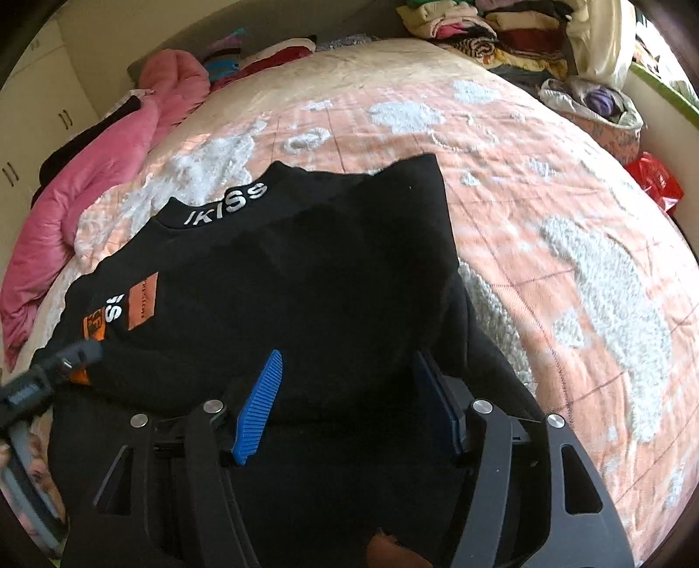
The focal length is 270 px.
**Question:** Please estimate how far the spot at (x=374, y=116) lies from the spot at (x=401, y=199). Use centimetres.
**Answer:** 22.7 centimeters

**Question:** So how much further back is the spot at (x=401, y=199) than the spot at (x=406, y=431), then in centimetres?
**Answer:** 6.1 centimeters

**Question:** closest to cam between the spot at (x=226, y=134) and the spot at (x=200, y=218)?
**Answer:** the spot at (x=200, y=218)

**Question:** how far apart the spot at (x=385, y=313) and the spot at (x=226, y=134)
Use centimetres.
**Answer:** 47.3 centimeters

